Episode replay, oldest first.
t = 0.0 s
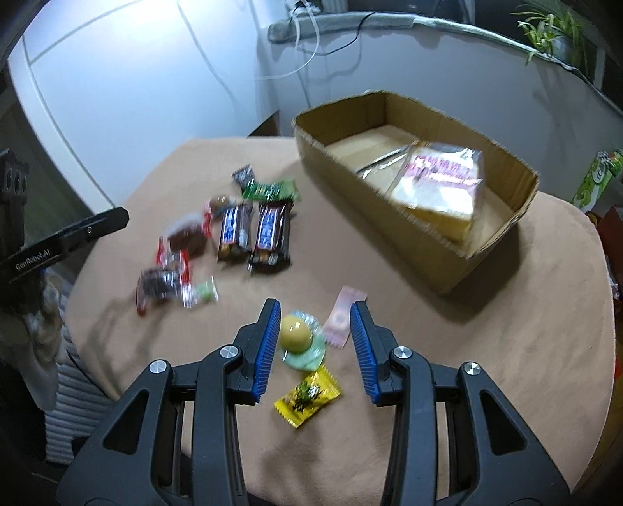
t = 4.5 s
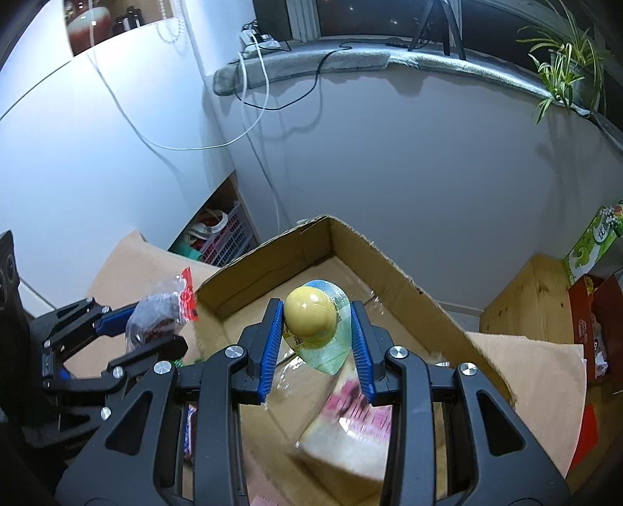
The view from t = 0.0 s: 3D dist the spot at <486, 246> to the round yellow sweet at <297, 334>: 5.8 inches
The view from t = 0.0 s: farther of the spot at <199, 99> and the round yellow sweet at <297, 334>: The spot at <199, 99>
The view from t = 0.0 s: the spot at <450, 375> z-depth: 2.6 inches
